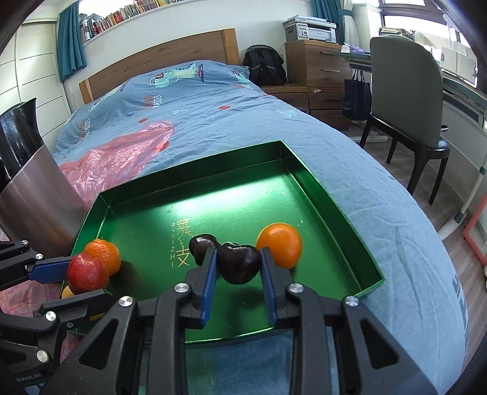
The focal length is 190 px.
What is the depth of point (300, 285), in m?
0.079
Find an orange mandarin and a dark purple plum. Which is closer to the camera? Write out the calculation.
Orange mandarin: at (279, 244), depth ≈ 13.4 cm
Dark purple plum: at (240, 262), depth ≈ 10.9 cm
Compare the depths: 10.9 < 13.4
Closer to the camera: dark purple plum
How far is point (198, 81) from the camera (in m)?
0.992
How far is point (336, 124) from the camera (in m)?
1.434
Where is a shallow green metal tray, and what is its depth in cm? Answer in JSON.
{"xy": [318, 202], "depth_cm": 18.2}
